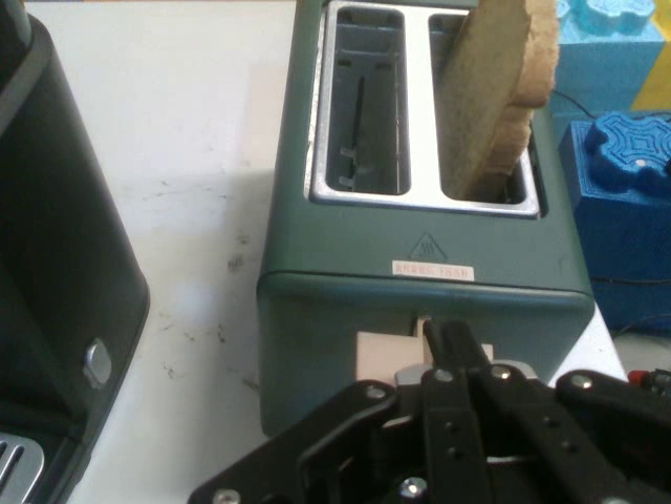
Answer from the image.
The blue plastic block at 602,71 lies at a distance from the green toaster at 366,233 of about 102.8 cm.
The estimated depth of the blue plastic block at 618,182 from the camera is 84.3 cm.
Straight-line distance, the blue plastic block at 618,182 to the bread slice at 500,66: 64.4 cm.
